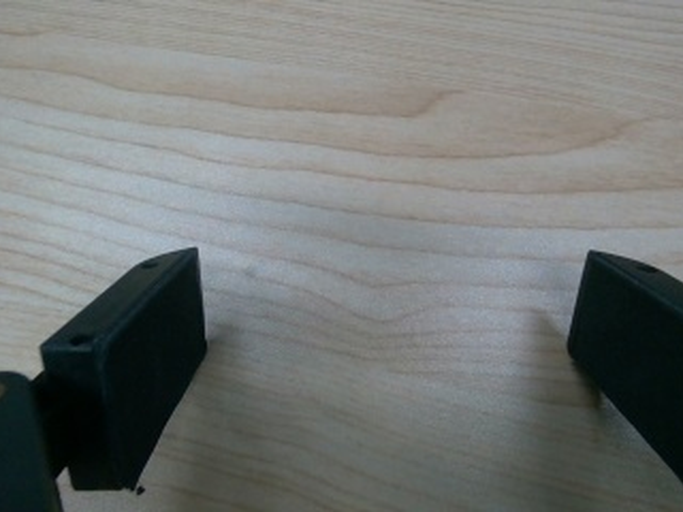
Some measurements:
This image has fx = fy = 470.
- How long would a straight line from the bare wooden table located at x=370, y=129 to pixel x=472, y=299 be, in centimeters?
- about 6.2 centimeters
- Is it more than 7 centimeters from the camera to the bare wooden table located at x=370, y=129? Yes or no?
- yes
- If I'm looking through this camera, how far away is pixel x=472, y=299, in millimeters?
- about 126 millimeters
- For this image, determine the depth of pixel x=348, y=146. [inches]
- about 5.7 inches
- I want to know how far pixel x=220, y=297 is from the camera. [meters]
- about 0.129 meters
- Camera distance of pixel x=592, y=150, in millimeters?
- about 142 millimeters
